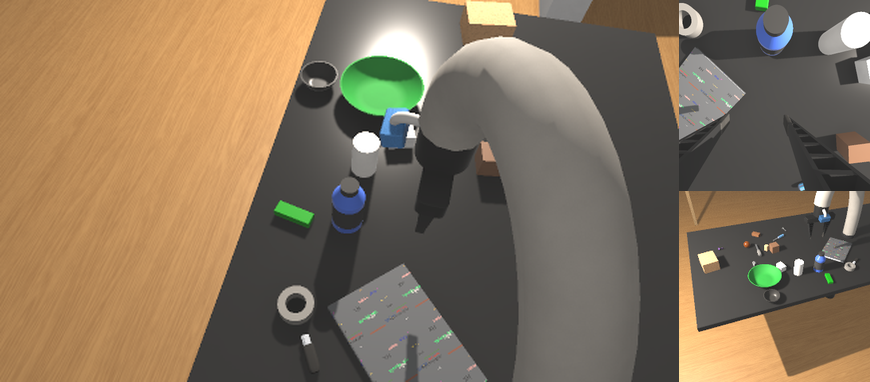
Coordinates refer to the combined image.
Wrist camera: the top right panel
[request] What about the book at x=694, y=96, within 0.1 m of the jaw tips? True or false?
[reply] false
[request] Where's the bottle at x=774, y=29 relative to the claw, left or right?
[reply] right
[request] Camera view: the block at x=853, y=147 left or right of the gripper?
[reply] right
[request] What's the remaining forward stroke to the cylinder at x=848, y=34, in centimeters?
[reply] around 4.6 cm
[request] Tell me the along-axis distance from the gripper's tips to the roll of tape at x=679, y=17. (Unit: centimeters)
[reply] around 11.7 cm
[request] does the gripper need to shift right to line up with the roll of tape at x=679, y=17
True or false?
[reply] false
